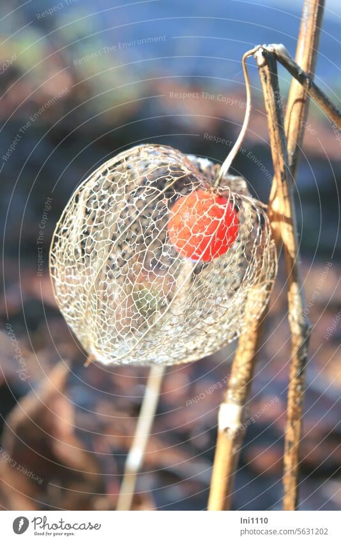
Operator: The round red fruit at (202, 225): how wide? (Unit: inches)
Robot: 0.5 inches
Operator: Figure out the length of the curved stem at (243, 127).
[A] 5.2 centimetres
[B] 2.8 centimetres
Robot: [B]
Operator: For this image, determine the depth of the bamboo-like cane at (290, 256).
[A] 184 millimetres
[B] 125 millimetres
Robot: [A]
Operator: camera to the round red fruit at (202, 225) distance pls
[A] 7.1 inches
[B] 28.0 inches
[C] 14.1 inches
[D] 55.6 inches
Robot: [A]
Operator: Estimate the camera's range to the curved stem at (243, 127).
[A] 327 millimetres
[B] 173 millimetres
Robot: [B]
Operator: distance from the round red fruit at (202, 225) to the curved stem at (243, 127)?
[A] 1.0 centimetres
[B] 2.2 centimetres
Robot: [B]
